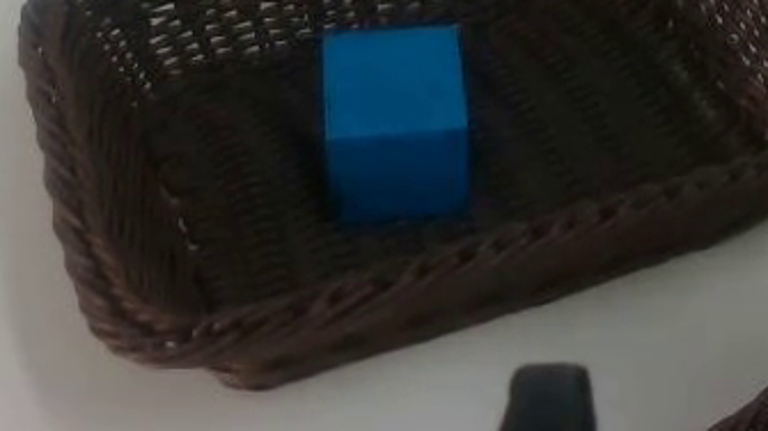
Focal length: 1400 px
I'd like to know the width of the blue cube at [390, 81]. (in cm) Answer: Approximately 4.9 centimetres.
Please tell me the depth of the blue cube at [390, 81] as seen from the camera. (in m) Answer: About 0.494 metres.
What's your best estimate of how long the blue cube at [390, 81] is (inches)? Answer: Roughly 2.7 inches.
